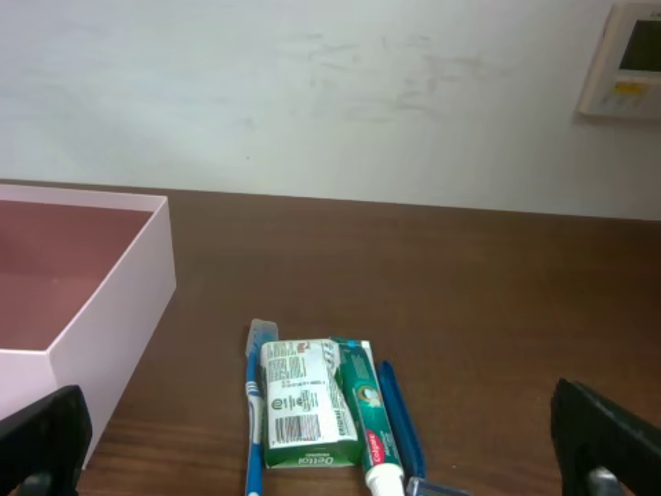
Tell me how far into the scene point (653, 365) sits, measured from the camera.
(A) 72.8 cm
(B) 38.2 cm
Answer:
(B)
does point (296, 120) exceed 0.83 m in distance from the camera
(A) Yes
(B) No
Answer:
(B)
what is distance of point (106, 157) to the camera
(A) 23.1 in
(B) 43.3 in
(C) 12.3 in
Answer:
(A)
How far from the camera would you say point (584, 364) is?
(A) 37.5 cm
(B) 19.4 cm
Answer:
(A)
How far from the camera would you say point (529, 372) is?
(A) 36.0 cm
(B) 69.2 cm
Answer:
(A)
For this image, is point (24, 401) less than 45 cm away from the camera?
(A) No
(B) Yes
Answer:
(B)
